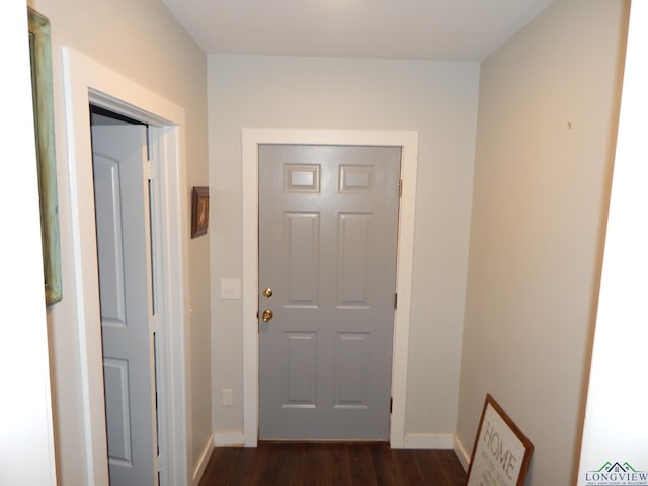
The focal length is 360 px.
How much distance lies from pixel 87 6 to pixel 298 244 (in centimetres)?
151

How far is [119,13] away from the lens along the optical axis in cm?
121

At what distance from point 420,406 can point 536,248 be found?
1.38 metres

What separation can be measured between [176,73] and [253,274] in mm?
1174

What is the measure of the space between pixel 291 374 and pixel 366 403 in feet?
1.77

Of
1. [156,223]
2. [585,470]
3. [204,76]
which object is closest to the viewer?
[585,470]

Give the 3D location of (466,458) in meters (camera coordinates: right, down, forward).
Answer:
(0.86, 1.31, 2.21)

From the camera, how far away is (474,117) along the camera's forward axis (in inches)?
86.1

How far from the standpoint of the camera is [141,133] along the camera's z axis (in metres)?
1.58

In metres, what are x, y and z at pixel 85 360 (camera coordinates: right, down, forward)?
(-0.68, 0.34, 1.04)

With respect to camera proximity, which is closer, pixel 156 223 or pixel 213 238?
pixel 156 223

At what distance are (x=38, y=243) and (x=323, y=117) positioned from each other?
1807 millimetres

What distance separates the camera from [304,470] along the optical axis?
219 centimetres

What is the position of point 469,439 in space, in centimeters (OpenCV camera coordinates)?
(88, 119, 219)

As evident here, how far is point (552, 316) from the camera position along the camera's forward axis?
141cm

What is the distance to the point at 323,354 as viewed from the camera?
2.39m

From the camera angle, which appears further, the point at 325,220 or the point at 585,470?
the point at 325,220

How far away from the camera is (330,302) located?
234cm

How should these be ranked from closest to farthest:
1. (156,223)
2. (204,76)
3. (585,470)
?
(585,470), (156,223), (204,76)

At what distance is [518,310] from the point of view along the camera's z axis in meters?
1.67

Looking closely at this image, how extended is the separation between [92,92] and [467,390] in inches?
93.9

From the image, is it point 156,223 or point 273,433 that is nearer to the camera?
point 156,223

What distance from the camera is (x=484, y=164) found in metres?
2.08
